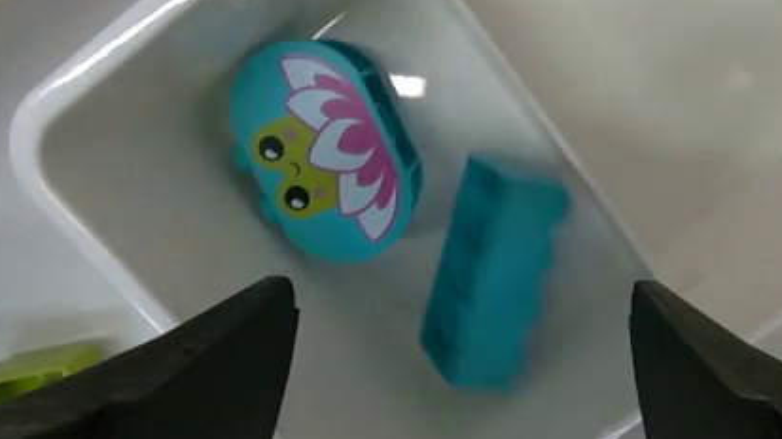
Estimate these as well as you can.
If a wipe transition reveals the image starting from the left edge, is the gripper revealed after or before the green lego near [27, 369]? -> after
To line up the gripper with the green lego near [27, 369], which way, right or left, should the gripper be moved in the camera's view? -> left
